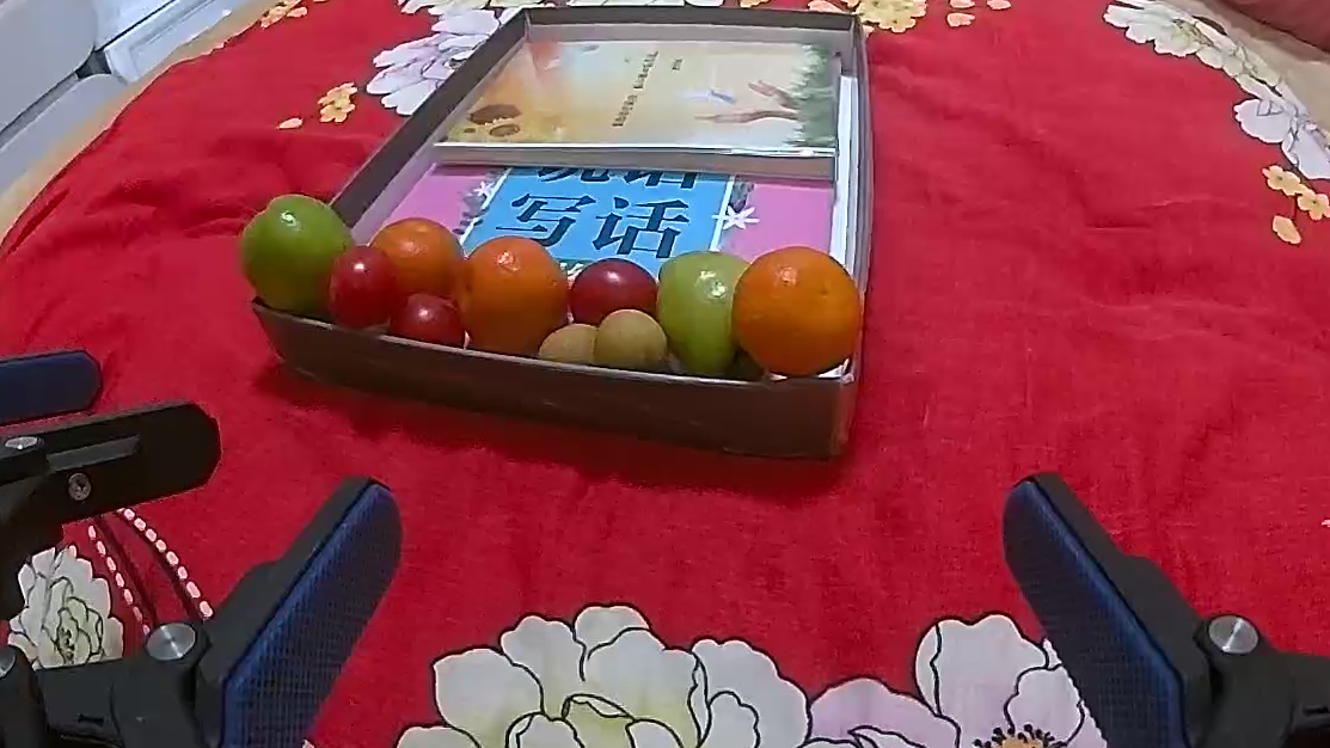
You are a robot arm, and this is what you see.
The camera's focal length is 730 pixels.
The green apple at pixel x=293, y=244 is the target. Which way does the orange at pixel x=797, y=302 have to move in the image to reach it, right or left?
Left
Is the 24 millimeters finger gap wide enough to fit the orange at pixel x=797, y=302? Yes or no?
No
